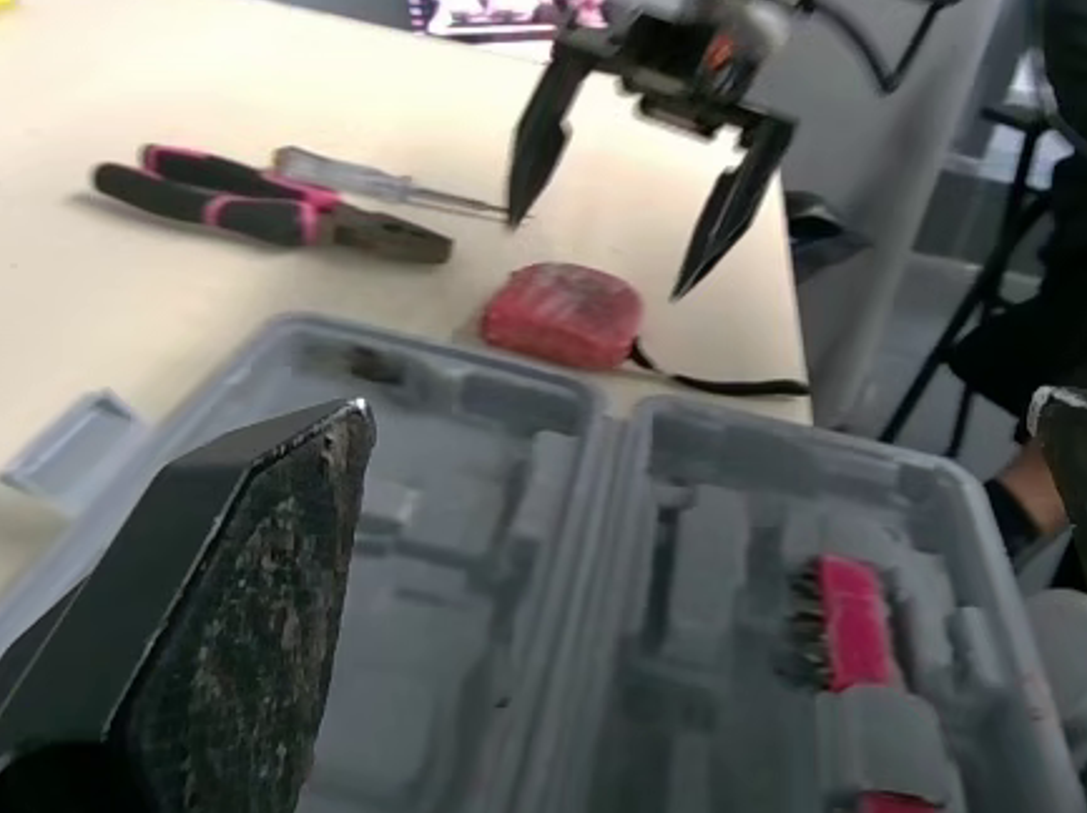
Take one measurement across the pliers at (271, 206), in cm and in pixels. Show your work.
Real span ~ 15.7 cm
Endpoints: (102, 164), (450, 251)
Span in the image = sqrt((450 - 102)**2 + (251 - 164)**2) = 359 px
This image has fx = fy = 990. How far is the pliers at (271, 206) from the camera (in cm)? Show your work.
Distance from the camera = focal length * real span / span in the image = 990 * 15.7 / 359 = 43.3 cm
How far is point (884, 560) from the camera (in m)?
0.280
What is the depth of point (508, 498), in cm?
27.8
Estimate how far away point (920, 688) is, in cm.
24.1
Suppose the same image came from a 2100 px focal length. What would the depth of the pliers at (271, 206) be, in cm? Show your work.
Distance from the camera = focal length * real span / span in the image = 2100 * 15.7 / 359 = 91.8 cm
